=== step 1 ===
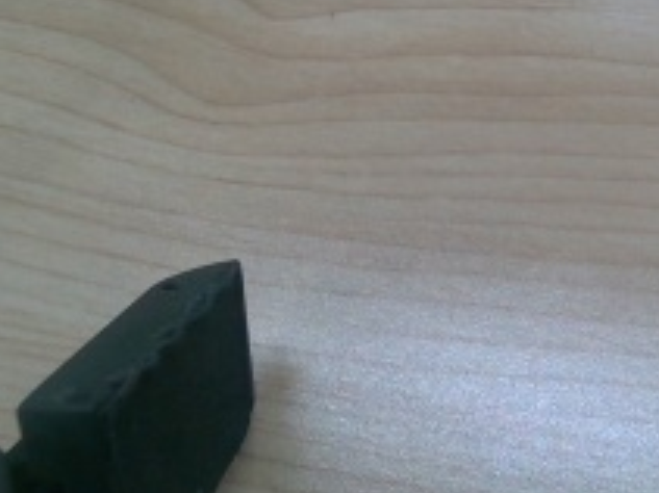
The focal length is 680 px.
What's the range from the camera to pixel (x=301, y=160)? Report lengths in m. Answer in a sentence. From where the picture was taken, pixel (x=301, y=160) is about 0.129 m away.
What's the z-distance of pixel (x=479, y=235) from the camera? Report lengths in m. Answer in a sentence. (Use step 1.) The distance between the camera and pixel (x=479, y=235) comes out to 0.115 m.
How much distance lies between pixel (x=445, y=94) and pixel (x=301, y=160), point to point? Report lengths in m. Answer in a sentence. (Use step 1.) The real-world distance between pixel (x=445, y=94) and pixel (x=301, y=160) is approximately 0.031 m.
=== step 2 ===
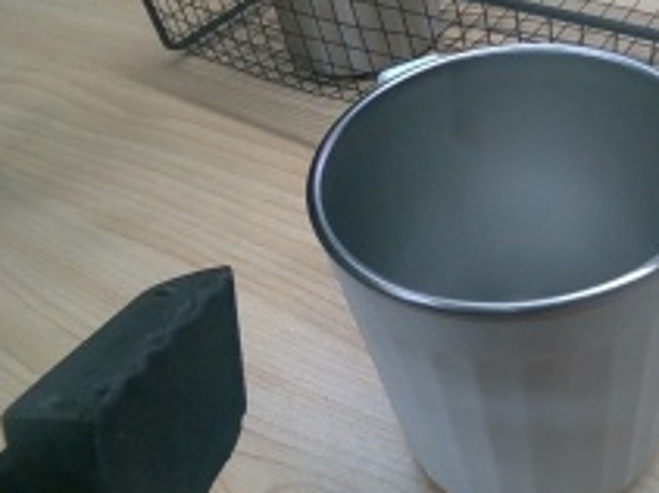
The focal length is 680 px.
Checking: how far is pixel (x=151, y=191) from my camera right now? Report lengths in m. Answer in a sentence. The camera sees pixel (x=151, y=191) at a depth of 0.341 m.
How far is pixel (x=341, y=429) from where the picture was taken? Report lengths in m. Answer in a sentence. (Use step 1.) In camera coordinates, pixel (x=341, y=429) has a depth of 0.103 m.
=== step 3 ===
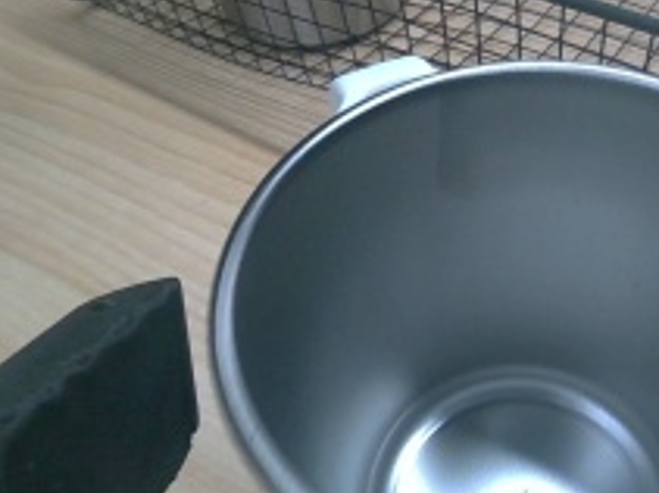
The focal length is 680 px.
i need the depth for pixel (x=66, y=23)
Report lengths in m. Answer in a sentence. Measured from the camera, pixel (x=66, y=23) is 0.356 m away.
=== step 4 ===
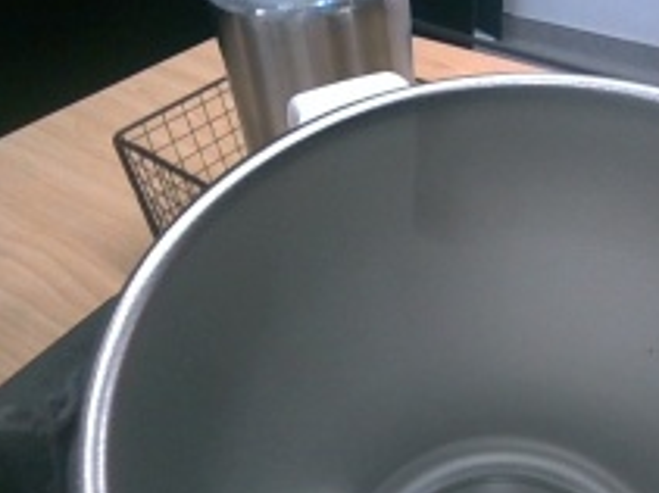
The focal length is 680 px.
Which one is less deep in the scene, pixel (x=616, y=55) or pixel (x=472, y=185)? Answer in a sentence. Weighing pixel (x=616, y=55) against pixel (x=472, y=185) for camera distance, the nearer is pixel (x=472, y=185).
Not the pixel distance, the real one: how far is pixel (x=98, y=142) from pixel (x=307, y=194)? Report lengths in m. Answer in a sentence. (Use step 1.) Between pixel (x=98, y=142) and pixel (x=307, y=194), the distance is 0.043 m.
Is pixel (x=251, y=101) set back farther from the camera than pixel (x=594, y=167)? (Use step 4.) Yep
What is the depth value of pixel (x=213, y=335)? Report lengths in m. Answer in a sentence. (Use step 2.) The image puts pixel (x=213, y=335) at a depth of 0.084 m.
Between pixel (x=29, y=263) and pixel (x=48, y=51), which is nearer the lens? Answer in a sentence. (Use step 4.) Between pixel (x=29, y=263) and pixel (x=48, y=51), the nearer to the camera turns out to be pixel (x=29, y=263).
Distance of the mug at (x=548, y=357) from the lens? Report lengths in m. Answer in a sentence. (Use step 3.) The distance between the lens and the mug at (x=548, y=357) is 0.127 m.
